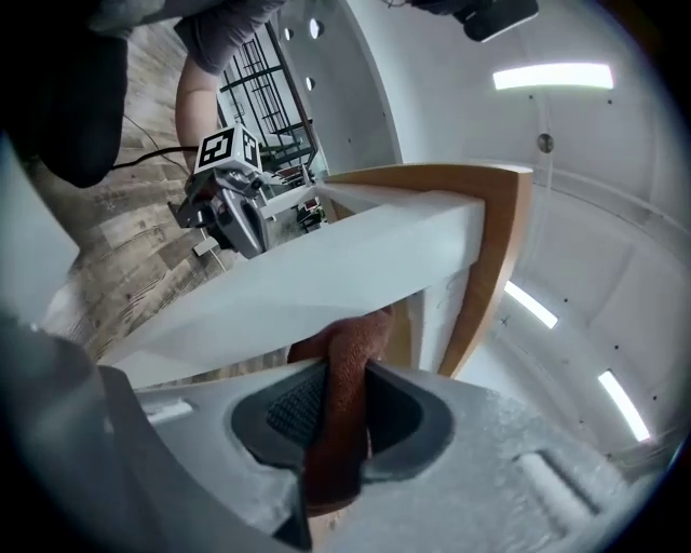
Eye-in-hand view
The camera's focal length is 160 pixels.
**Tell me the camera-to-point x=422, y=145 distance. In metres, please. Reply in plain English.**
Roughly 1.89 metres from the viewpoint.

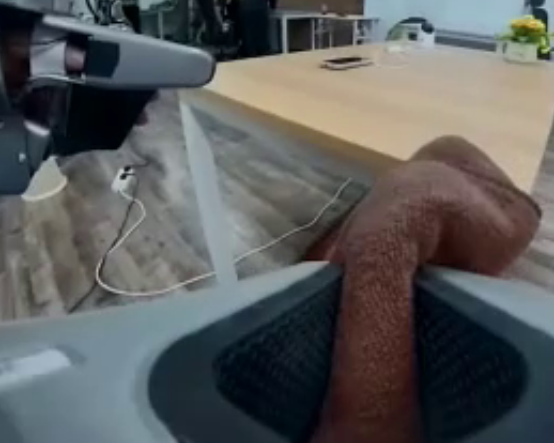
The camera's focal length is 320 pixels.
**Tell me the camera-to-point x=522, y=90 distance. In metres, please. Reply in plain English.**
Roughly 0.55 metres from the viewpoint.

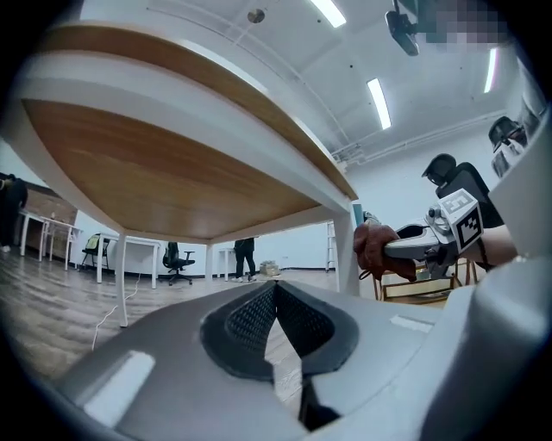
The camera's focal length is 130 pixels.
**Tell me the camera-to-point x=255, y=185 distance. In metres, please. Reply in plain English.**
Roughly 0.26 metres from the viewpoint.

